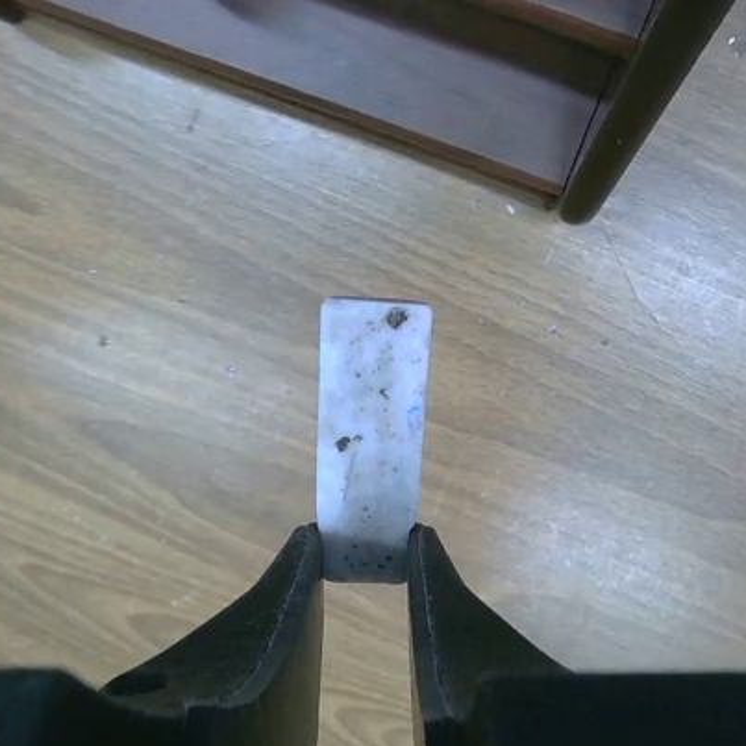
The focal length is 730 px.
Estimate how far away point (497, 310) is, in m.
0.227
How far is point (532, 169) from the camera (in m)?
0.172
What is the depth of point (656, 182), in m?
0.211
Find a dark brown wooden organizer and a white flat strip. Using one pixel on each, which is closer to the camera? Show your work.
Dark brown wooden organizer: at (356, 71), depth ~ 17.1 cm
White flat strip: at (373, 435), depth ~ 13.6 cm
Compare the depths: 13.6 < 17.1
Answer: white flat strip
